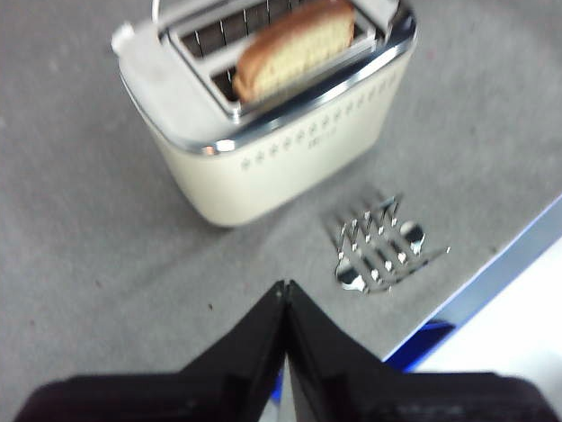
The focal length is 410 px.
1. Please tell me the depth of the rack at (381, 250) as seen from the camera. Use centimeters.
About 46.0cm.
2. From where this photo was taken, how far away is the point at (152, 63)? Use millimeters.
About 327mm.
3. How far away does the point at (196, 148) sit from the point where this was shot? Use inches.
About 11.9in.
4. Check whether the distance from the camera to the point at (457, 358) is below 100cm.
Yep.
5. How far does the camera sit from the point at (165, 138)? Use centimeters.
About 31.0cm.
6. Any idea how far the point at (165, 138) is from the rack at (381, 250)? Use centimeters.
About 27.0cm.
